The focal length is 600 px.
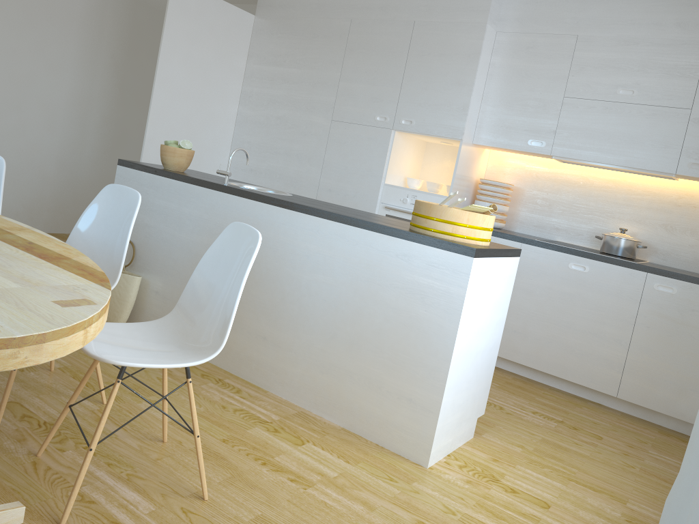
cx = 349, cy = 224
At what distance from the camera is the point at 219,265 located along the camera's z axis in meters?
2.17

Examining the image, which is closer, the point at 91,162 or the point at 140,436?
the point at 140,436

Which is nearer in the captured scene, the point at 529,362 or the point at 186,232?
the point at 186,232

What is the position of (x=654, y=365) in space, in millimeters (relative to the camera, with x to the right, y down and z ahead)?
(1865, 864, 3689)

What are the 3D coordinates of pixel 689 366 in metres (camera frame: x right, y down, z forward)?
(2.02, 0.85, 3.59)

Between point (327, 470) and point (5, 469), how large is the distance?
3.64 feet

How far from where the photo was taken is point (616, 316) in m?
3.82

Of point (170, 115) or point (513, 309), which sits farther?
point (170, 115)

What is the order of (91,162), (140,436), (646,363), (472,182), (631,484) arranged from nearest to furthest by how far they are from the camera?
(140,436)
(631,484)
(646,363)
(472,182)
(91,162)

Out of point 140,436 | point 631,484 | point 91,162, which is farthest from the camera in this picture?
point 91,162

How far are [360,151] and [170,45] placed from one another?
177 cm

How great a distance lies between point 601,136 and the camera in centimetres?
410

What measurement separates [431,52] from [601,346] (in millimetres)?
2424

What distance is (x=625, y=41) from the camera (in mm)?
4039

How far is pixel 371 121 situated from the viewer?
488cm

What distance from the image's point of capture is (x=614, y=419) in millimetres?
3679

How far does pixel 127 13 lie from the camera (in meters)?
6.04

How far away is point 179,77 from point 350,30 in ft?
4.88

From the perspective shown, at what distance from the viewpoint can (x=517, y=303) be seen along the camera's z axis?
4167mm

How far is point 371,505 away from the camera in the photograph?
216 centimetres

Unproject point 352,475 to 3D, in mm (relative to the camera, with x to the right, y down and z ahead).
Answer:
(12, 979, 2353)

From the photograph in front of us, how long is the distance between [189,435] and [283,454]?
1.26 ft

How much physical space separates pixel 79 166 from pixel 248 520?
4.91 metres
